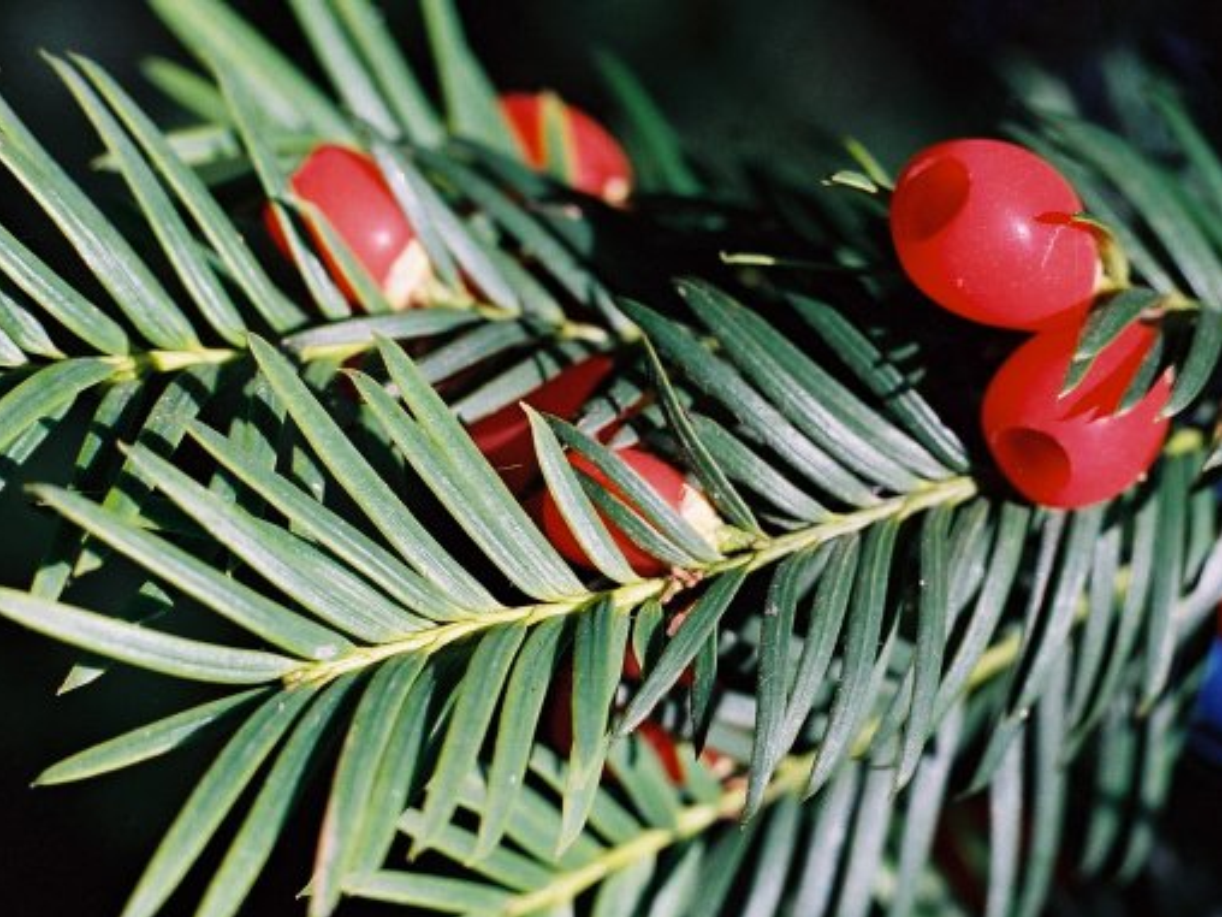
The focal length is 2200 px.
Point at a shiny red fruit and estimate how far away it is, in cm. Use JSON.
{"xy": [994, 234], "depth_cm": 10.5}
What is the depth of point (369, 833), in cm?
9.6
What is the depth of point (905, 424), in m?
0.112
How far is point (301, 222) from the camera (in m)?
0.118
